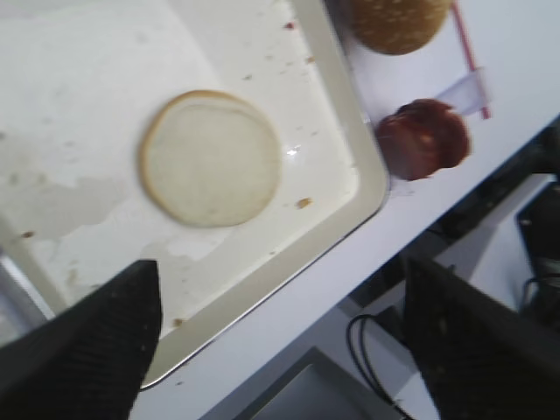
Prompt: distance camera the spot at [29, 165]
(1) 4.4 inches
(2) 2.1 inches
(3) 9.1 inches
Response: 3

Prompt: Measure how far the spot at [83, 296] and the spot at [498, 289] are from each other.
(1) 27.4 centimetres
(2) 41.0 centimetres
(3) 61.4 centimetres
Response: 2

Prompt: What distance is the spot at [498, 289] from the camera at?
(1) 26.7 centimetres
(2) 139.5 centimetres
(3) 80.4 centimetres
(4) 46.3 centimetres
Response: 4

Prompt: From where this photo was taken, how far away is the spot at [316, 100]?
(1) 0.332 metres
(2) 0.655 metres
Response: 1

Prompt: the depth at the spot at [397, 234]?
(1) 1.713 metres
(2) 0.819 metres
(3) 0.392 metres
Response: 3

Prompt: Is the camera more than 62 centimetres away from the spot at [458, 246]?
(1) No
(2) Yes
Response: 1

